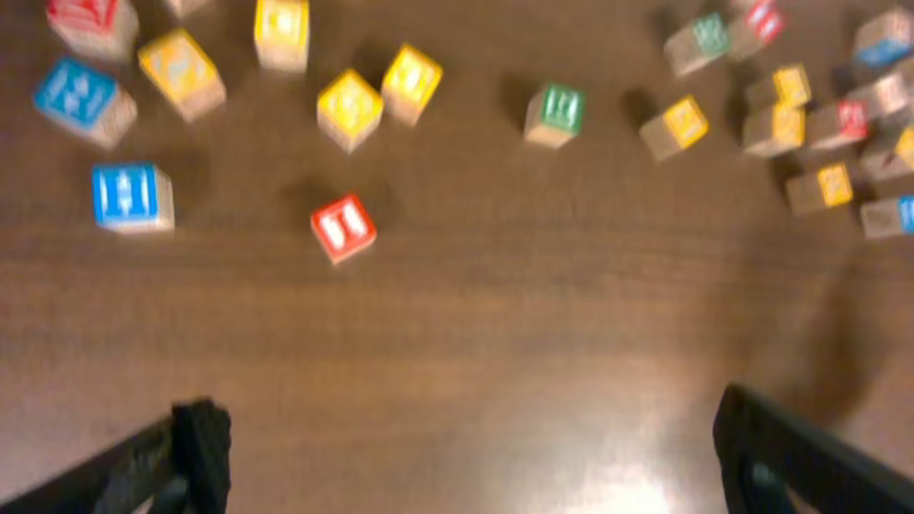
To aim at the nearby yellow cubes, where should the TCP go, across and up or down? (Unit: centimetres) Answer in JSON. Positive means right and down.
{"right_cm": -6.7, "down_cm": -2.7}
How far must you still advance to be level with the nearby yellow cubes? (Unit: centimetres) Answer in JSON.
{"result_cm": 23.3}
